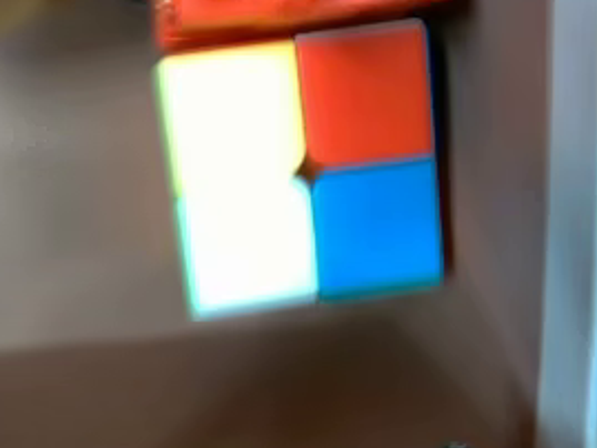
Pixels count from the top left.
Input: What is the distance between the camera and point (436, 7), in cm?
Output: I'd say 13.0 cm.
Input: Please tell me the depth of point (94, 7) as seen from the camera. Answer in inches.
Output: It's about 6.6 in away.
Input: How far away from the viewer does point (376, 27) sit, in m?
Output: About 0.127 m from the camera.
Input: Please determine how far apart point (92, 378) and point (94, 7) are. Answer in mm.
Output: Somewhere around 90 mm.
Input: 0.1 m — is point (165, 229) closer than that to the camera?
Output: no
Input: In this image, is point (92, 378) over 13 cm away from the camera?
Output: yes
